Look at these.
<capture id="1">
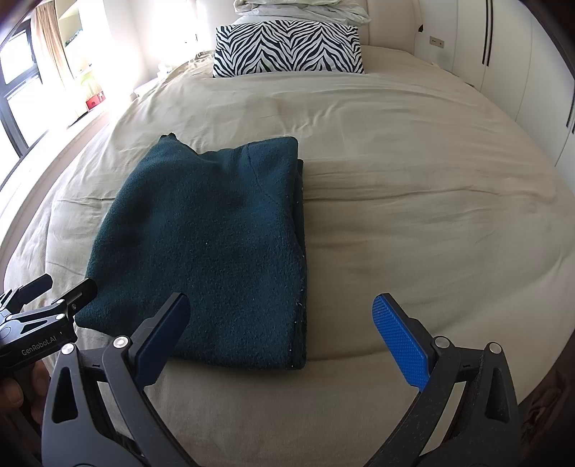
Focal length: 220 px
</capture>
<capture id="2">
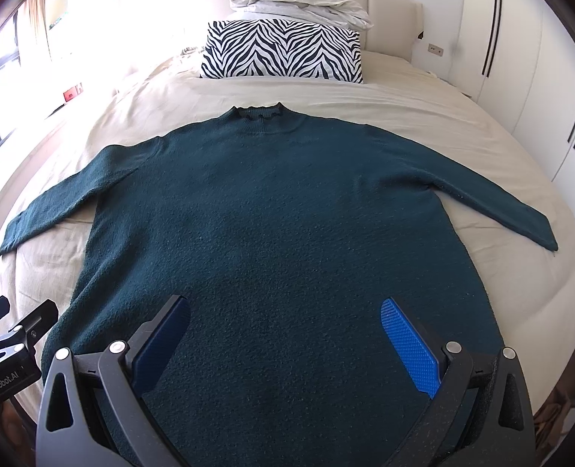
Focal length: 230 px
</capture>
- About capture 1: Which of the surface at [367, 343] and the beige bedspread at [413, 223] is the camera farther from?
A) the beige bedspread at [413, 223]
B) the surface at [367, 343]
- A)
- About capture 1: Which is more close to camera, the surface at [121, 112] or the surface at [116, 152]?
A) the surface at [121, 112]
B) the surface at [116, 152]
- B)
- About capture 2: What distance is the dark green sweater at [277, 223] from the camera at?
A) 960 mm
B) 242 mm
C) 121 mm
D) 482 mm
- B)
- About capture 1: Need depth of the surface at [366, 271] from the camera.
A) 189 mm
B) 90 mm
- A)
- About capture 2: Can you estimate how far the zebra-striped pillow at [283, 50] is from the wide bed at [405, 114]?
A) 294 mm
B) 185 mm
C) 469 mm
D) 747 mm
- C)
